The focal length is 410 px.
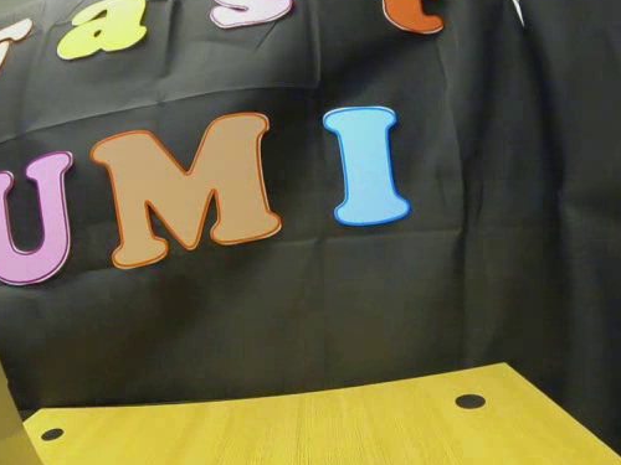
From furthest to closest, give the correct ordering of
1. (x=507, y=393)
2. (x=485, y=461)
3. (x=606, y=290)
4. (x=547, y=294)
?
(x=547, y=294)
(x=606, y=290)
(x=507, y=393)
(x=485, y=461)

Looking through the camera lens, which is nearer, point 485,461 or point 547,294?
point 485,461

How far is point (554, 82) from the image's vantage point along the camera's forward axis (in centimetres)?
82.4

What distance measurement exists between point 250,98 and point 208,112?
3.42 inches

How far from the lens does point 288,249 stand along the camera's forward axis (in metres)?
0.762

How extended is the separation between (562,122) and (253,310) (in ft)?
2.769

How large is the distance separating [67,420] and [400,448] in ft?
2.120

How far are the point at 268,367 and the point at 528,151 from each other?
78.0 centimetres

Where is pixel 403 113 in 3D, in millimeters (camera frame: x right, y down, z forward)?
(184, -295, 819)

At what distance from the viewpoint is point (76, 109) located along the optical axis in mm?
758

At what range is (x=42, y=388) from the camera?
0.693 metres

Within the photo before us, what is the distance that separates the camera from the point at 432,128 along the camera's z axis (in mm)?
821

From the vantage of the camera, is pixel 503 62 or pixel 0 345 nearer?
pixel 0 345

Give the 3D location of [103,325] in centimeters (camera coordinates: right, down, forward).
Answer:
(-41.3, 18.1, 71.9)

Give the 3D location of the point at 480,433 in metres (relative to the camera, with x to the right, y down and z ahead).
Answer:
(0.241, 0.303, 0.466)

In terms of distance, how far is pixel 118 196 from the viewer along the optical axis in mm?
739

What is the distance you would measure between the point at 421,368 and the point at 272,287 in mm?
354

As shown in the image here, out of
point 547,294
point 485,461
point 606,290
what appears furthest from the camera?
point 547,294

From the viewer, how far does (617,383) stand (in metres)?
0.617

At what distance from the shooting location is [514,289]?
79.5 centimetres

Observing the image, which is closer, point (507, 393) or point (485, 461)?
point (485, 461)

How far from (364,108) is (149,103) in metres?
0.431

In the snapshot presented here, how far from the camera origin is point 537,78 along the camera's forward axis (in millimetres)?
858
